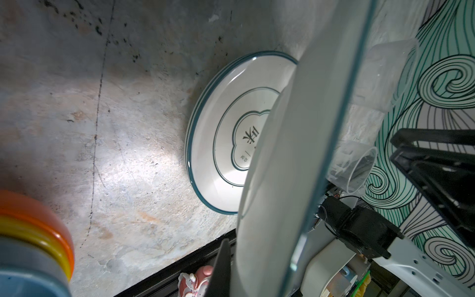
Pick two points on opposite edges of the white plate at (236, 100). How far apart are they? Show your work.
Real size ≈ 15.9 cm
Opposite edges: (200, 199), (259, 52)
Apparent size = √((259 − 200)² + (199 − 52)²) = 158 px
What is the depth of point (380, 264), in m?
0.314
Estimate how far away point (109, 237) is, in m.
0.184
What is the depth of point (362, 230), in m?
0.336
